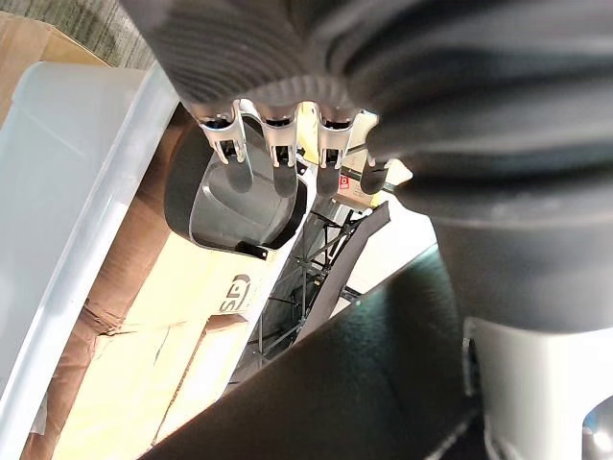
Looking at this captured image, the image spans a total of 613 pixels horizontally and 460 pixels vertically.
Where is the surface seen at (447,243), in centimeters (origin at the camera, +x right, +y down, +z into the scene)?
(3.0, 0.3, 6.1)

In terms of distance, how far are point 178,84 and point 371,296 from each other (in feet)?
0.31

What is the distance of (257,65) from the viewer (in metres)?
0.07

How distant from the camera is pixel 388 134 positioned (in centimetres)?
6.3

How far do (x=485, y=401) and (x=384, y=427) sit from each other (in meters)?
0.02

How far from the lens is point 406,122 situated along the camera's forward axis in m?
0.06

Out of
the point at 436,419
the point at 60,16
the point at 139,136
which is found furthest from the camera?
the point at 60,16

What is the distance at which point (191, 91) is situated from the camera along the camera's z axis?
9.2 cm

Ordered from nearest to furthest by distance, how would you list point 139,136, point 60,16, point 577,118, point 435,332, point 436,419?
point 577,118 < point 436,419 < point 435,332 < point 139,136 < point 60,16

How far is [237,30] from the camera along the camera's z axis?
0.06m

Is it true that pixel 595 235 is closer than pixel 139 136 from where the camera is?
Yes

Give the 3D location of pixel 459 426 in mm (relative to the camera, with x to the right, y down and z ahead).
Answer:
(35, 45, 64)

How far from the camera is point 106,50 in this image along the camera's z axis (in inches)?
24.27

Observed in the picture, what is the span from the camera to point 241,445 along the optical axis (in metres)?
0.07

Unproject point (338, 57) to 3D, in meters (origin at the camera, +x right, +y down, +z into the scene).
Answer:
(0.007, -0.037, 0.063)

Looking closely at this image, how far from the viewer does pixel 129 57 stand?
65.7cm

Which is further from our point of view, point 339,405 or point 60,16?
point 60,16

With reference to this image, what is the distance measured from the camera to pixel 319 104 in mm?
103

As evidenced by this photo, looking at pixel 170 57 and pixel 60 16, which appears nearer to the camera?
pixel 170 57

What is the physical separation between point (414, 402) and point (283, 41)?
90 millimetres

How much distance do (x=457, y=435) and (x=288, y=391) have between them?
4.3 cm

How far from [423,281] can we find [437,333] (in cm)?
2.5
